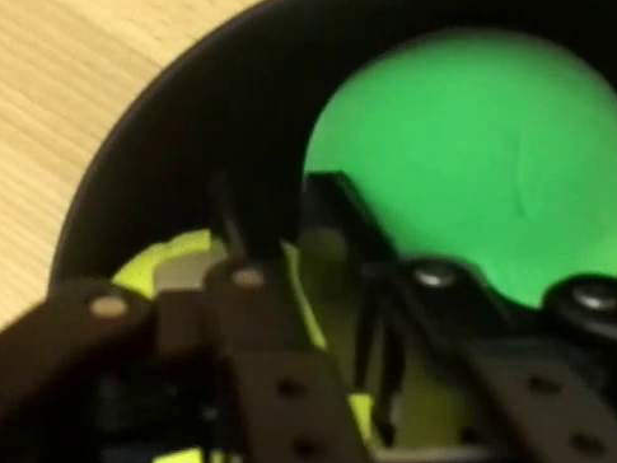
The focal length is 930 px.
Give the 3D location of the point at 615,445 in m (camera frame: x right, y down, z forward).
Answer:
(0.029, 0.021, 0.098)

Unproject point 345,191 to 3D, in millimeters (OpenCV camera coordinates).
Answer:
(6, -7, 164)

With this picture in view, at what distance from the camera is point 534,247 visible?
0.526 feet

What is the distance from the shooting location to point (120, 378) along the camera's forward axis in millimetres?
123

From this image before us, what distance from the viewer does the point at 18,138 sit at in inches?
9.83

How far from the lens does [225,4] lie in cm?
22.0

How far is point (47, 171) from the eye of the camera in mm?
250

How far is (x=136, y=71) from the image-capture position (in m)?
0.232

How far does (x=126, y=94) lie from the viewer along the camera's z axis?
9.26 inches

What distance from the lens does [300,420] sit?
9.6cm

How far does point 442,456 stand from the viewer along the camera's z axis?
0.103m
